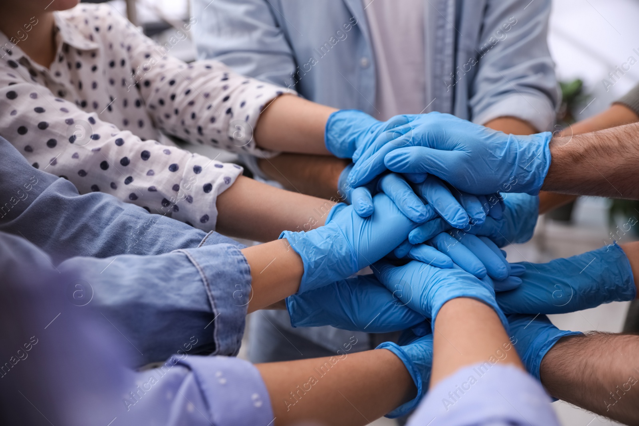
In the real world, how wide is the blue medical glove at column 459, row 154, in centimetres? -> 8.3 centimetres
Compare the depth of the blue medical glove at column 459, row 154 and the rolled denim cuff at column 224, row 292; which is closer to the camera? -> the rolled denim cuff
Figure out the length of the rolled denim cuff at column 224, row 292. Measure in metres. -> 0.109 metres
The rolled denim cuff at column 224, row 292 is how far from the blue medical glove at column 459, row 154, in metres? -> 0.312 metres
